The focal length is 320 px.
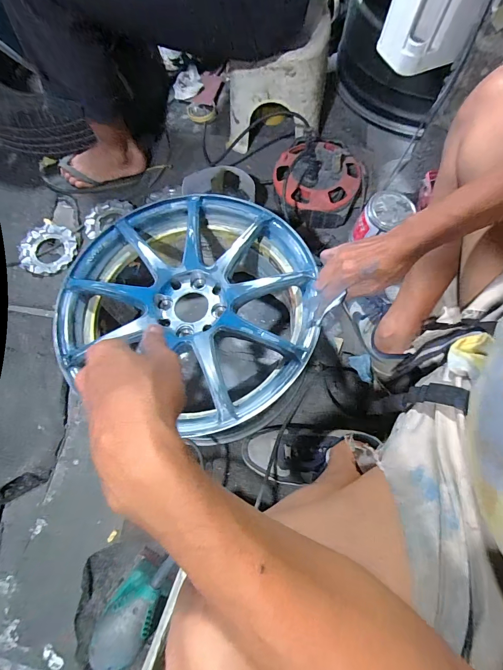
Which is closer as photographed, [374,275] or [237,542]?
[237,542]

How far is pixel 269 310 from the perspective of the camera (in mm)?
727

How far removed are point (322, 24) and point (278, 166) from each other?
28.8cm

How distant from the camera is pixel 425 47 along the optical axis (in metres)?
0.517

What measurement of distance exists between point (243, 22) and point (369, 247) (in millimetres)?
521

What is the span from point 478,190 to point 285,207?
451 millimetres

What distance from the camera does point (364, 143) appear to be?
2.910 feet

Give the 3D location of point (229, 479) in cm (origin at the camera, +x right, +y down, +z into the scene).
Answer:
(-4.3, 28.1, 63.0)

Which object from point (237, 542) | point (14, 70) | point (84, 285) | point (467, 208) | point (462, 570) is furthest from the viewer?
point (14, 70)

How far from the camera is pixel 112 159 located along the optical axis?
81.0cm

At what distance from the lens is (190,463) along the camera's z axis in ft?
0.560

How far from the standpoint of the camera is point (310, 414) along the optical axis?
2.131 feet

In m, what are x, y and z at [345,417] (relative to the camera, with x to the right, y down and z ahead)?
(0.185, 0.163, 0.636)

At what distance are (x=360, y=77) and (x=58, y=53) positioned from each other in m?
0.709

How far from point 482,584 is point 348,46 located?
1083 mm

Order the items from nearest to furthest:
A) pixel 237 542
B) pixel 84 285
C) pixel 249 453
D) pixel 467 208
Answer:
pixel 237 542 < pixel 467 208 < pixel 84 285 < pixel 249 453

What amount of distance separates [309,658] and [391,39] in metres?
0.764

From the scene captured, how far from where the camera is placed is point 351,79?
86.2 cm

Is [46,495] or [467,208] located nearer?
[467,208]

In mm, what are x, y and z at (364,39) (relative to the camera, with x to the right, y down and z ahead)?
(278, -723, 792)

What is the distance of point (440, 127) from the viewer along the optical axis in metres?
0.614

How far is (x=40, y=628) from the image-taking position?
0.564m

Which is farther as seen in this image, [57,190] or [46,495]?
[57,190]
